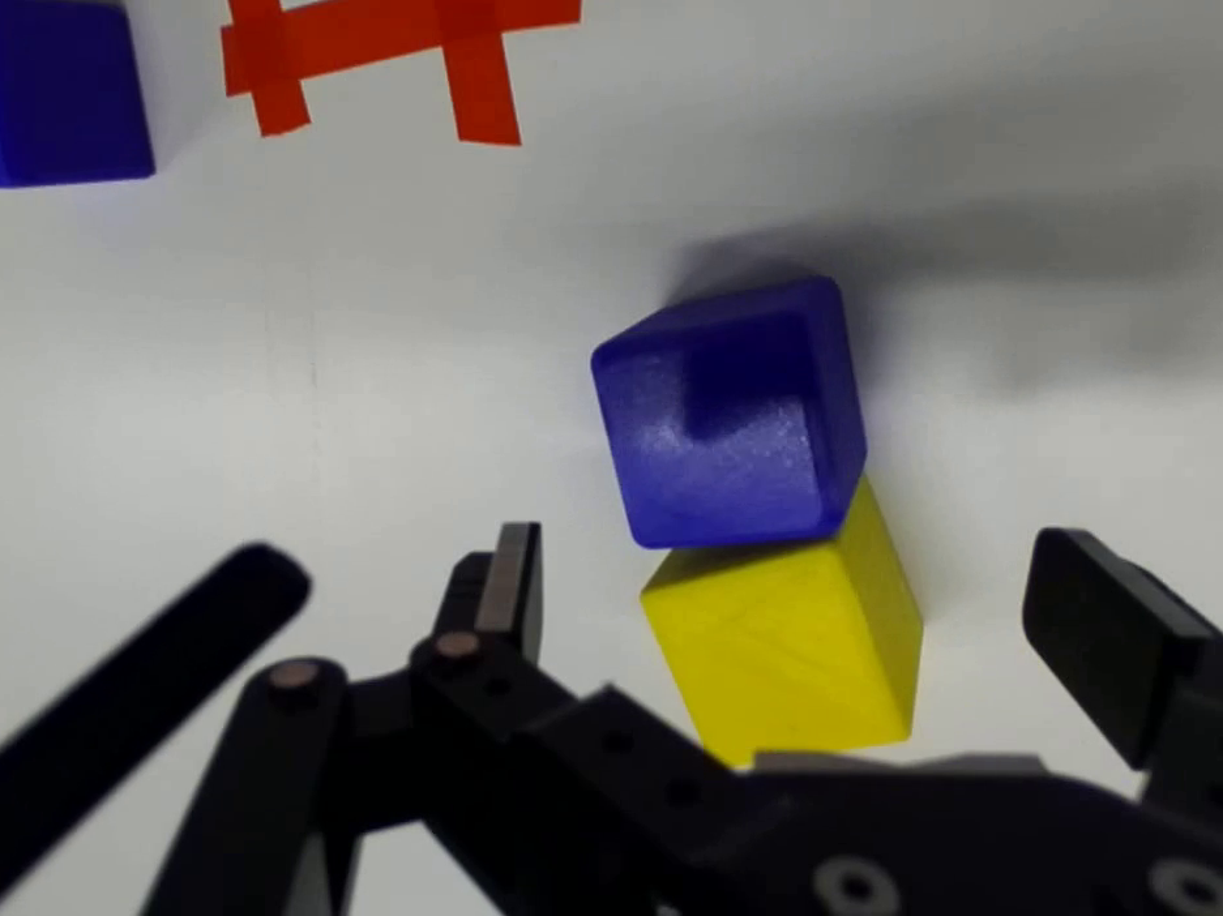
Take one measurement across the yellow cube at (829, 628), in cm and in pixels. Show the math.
Real size ≈ 6.5 cm
Opposite edges: (679, 690), (914, 595)
Size in the image = sqrt((914 - 679)^2 + (690 - 595)^2) = 253 px
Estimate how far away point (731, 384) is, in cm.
18.3
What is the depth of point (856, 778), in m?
0.085
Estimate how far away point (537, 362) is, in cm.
25.8
